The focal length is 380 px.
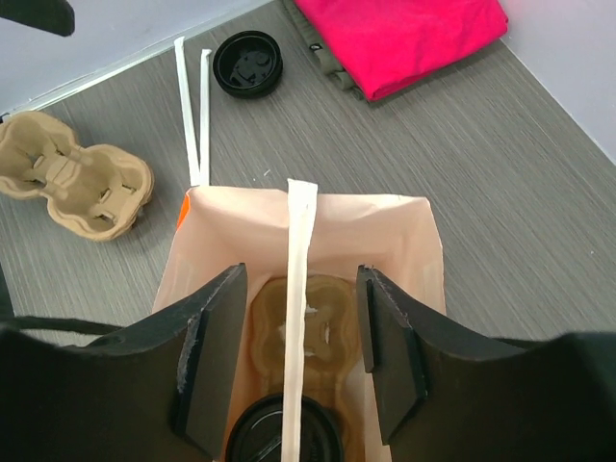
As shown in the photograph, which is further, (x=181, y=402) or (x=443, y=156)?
(x=443, y=156)

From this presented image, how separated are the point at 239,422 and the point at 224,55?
17.03 inches

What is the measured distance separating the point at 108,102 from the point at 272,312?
0.373 m

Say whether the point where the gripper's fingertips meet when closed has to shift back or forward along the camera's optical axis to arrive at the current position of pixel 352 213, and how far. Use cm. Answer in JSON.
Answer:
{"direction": "forward", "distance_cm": 2.5}

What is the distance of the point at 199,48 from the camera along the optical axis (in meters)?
0.526

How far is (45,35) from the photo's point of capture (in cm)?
49.8

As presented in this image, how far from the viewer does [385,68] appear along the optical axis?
1.443ft

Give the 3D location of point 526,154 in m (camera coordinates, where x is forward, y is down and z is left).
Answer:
(0.453, -0.092, -0.263)

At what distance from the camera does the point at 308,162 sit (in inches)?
18.34

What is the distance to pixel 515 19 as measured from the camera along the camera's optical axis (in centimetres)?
47.1

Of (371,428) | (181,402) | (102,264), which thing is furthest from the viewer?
(102,264)

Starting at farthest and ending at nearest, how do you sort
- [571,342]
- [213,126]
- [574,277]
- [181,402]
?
1. [213,126]
2. [574,277]
3. [181,402]
4. [571,342]

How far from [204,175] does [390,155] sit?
0.755 ft

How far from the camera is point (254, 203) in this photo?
176 millimetres

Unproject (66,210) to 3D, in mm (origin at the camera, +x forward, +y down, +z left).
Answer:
(422, -23, 274)

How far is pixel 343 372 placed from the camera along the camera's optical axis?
0.361m

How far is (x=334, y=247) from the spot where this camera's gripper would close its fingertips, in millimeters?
77

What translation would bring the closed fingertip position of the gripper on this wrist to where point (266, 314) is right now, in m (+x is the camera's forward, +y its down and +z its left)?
(0.221, 0.064, 0.040)

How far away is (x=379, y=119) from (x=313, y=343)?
0.935 ft

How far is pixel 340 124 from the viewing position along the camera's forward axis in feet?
1.571

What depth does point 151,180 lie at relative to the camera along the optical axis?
417 millimetres

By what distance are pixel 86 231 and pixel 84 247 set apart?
5.9 cm

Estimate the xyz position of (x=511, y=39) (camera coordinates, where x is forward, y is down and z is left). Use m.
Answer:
(0.490, -0.251, -0.266)

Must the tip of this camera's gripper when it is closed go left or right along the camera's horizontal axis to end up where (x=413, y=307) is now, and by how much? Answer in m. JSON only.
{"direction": "right", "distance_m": 0.030}

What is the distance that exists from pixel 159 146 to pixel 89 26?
206mm

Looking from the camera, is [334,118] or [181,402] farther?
[334,118]

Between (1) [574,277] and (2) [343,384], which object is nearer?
(2) [343,384]
